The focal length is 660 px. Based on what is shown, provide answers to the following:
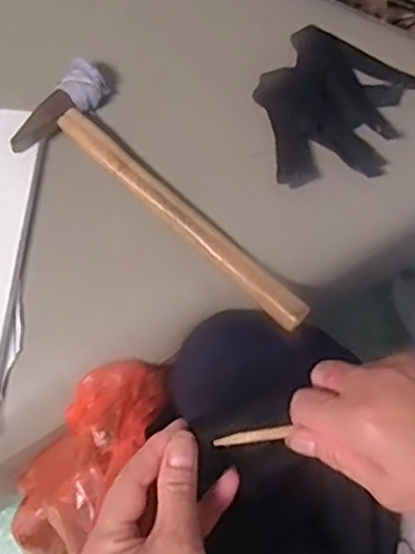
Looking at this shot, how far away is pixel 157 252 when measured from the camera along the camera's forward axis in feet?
1.806

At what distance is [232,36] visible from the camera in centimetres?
59.9

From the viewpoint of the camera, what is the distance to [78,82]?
1.858 feet

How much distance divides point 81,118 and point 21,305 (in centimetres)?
16.9

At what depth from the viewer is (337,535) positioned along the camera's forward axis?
0.419m

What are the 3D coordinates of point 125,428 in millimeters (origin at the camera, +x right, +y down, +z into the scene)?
(-60, 106, 487)

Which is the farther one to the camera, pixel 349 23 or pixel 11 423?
pixel 349 23

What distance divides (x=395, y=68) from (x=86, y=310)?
14.02 inches

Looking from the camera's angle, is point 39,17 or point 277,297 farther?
point 39,17

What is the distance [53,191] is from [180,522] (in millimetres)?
313

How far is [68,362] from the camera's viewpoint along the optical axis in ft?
1.788

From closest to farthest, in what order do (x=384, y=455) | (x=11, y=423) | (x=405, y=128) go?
1. (x=384, y=455)
2. (x=11, y=423)
3. (x=405, y=128)

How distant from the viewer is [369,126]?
1.909 ft

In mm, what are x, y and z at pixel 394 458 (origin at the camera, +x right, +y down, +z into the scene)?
(87, 83, 330)

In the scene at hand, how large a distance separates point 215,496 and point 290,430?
5.6 cm

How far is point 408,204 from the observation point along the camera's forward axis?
1.905ft

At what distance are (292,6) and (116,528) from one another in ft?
1.607

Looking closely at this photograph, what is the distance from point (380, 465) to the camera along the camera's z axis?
332 mm

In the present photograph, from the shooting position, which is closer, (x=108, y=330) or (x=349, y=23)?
(x=108, y=330)

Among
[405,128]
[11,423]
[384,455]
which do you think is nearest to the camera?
[384,455]

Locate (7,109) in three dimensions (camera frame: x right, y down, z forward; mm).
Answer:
(-187, -157, 595)

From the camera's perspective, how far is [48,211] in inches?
21.95

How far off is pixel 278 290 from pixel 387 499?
0.760 ft
